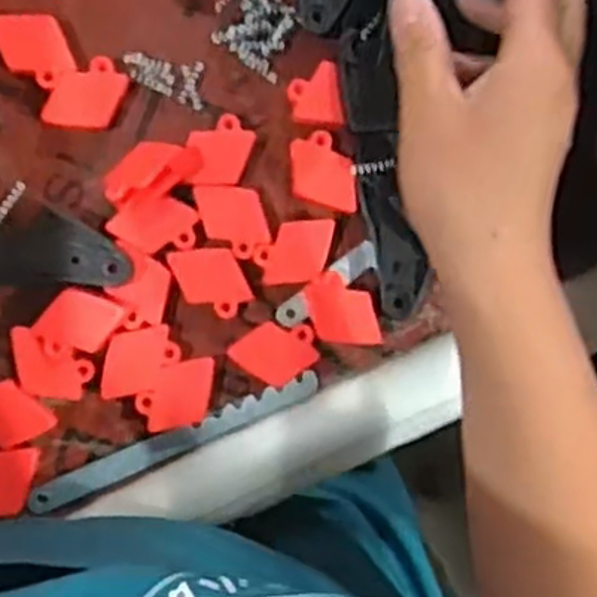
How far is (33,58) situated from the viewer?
0.459 m

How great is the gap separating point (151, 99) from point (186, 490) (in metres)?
0.191

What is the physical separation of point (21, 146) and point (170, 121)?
72 millimetres

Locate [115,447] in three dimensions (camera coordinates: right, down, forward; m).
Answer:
(-0.089, 0.072, 0.477)

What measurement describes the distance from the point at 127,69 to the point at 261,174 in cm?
8.3

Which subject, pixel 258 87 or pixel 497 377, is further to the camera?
pixel 258 87

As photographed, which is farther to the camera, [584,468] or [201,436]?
[201,436]

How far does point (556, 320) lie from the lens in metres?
0.352

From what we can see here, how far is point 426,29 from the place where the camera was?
367mm

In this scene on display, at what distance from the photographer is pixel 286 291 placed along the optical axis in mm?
484

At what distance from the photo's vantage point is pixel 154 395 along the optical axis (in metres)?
0.470

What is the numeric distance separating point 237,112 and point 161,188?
2.37 inches

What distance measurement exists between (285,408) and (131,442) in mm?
76

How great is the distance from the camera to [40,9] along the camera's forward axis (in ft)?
1.542

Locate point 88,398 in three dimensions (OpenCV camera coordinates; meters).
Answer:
(-0.101, 0.048, 0.475)

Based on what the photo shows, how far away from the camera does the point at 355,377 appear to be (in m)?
0.486

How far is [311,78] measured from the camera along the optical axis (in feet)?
1.557

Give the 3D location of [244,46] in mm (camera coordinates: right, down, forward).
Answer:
(-26, -124, 475)

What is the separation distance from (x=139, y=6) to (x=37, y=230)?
0.121m

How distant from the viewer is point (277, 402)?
0.483 m

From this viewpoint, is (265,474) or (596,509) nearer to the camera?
(596,509)
